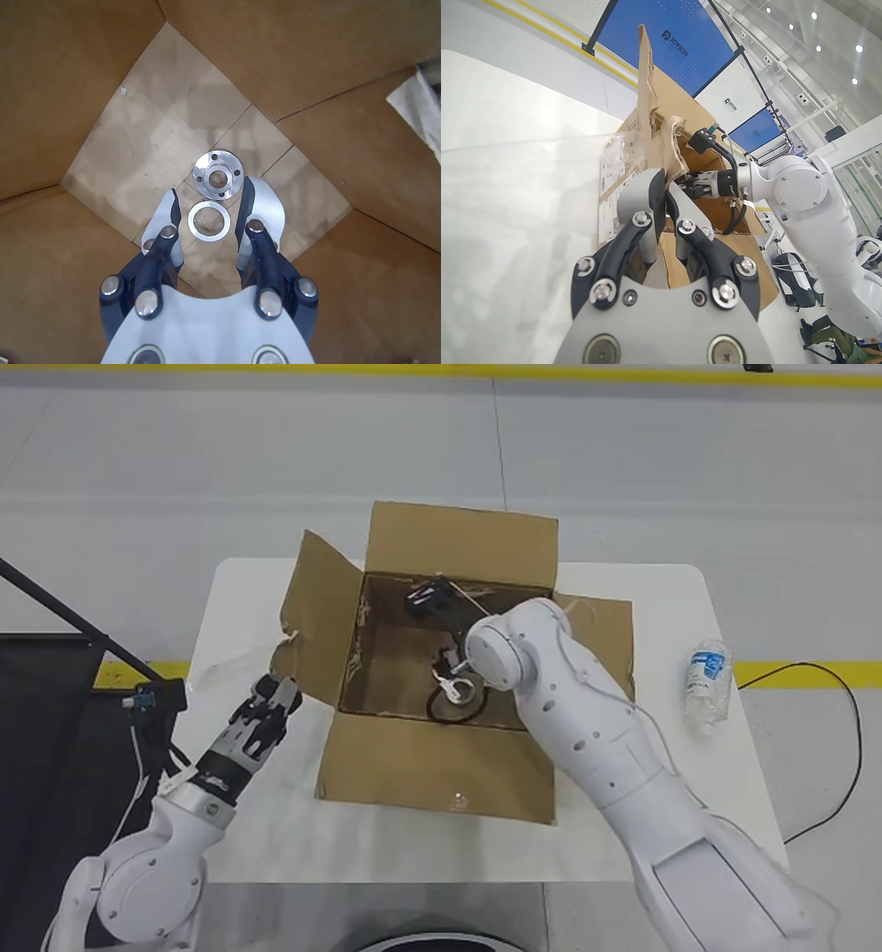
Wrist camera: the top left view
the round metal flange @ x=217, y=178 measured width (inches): 2.3
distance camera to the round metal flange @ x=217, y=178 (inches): 7.8
